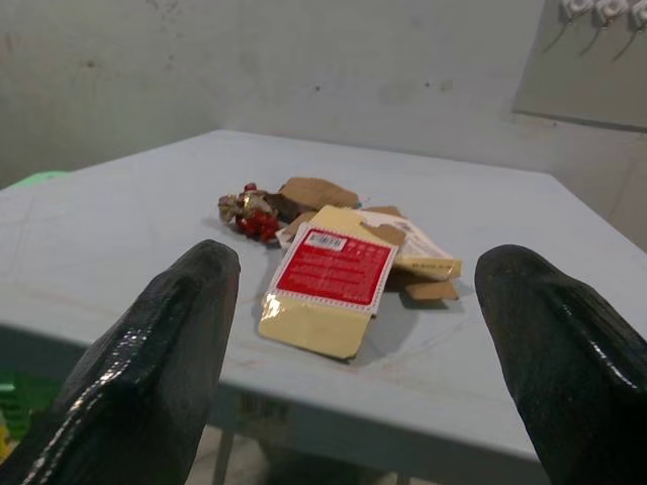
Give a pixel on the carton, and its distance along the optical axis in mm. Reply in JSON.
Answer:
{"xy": [335, 273], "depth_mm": 319}

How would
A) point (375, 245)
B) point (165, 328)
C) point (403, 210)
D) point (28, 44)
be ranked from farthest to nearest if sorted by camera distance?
point (28, 44)
point (403, 210)
point (375, 245)
point (165, 328)

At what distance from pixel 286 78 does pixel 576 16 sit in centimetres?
59.7

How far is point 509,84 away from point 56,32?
1.058 m

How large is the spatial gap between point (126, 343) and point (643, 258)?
0.616m

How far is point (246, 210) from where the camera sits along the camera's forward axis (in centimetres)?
41.6

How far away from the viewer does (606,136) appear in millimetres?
858

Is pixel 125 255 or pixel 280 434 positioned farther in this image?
pixel 125 255

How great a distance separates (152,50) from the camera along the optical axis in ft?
3.120

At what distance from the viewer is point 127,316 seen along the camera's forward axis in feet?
0.217

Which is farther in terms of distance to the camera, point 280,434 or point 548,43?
point 548,43

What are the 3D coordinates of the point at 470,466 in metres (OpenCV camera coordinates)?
(0.084, 0.130, 0.230)

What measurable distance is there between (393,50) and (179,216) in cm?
63.3

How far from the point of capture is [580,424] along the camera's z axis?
0.066m

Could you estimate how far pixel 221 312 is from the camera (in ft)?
0.291

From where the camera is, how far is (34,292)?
12.14 inches

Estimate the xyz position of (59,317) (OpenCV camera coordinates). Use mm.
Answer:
(-185, 56, 285)

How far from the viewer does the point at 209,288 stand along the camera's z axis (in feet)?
0.260
